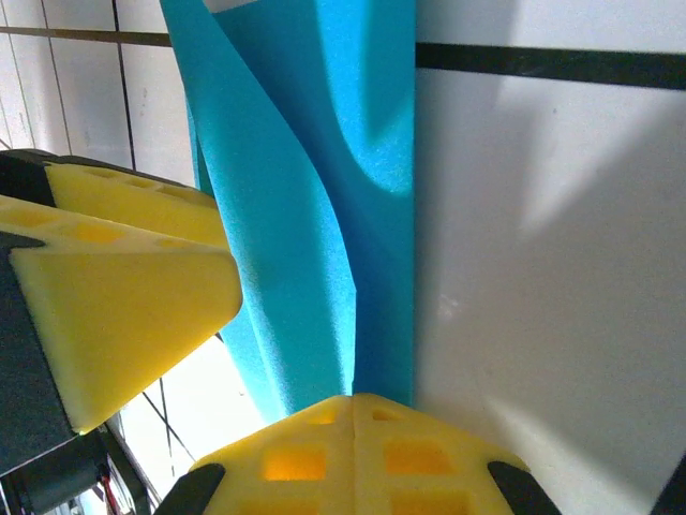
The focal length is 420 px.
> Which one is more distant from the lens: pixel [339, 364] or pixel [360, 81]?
Pixel [339, 364] is more distant.
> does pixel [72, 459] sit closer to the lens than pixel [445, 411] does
no
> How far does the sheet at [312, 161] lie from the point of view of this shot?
Its depth is about 93 mm.
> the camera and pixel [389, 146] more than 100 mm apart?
no
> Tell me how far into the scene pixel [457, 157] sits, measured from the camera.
Roughly 73 mm from the viewpoint.
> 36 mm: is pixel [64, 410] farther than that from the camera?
yes
